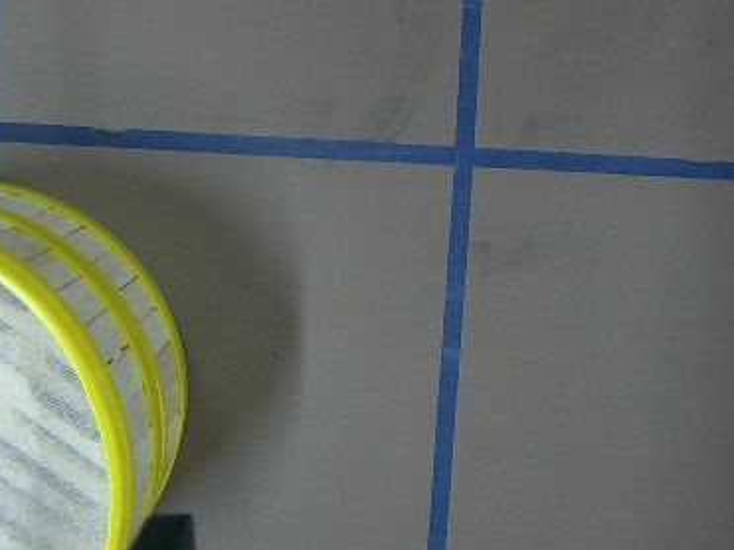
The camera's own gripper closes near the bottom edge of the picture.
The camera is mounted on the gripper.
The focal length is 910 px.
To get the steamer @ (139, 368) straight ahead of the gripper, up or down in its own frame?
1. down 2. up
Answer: 1
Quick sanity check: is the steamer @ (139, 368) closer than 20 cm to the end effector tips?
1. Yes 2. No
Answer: 2
